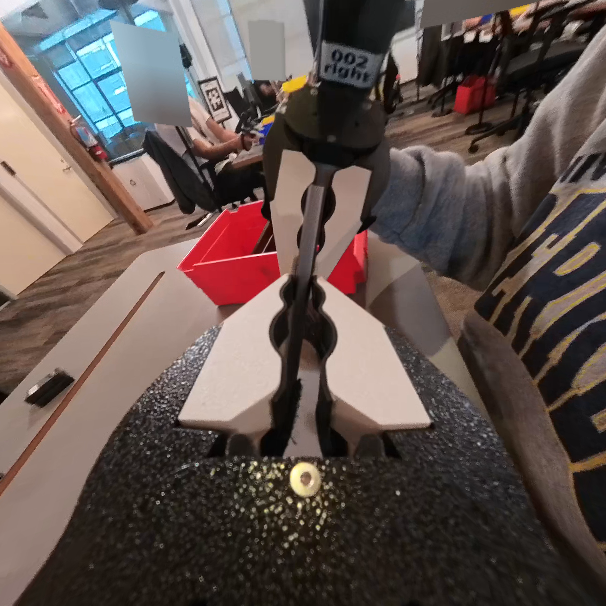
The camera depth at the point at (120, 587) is 3.8 centimeters.
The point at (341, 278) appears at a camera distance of 37.5 centimeters.
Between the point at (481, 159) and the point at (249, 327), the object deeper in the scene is the point at (481, 159).
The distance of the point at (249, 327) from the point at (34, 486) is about 44.9 centimeters.
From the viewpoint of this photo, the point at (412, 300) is 35.7 centimeters away.
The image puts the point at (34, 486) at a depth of 32.0 centimeters.
